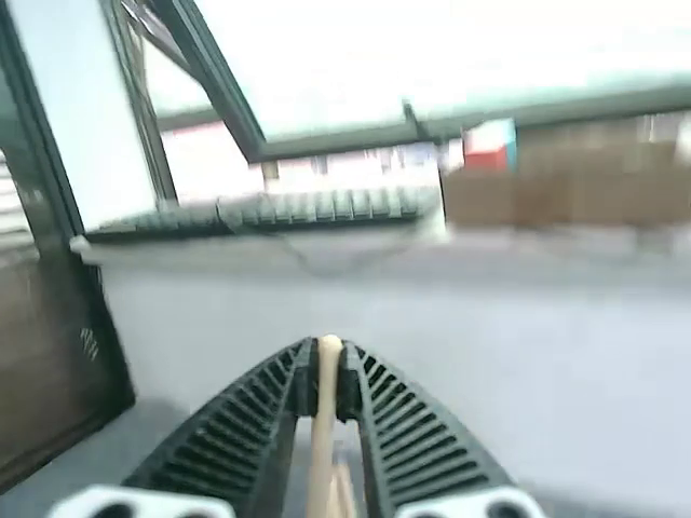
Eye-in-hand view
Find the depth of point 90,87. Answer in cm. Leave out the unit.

71

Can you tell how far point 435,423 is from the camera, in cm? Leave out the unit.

10

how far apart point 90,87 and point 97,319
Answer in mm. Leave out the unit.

336

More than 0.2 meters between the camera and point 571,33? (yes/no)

Yes.

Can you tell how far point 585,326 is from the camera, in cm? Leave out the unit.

43

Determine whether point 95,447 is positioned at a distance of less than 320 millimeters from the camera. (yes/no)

No.

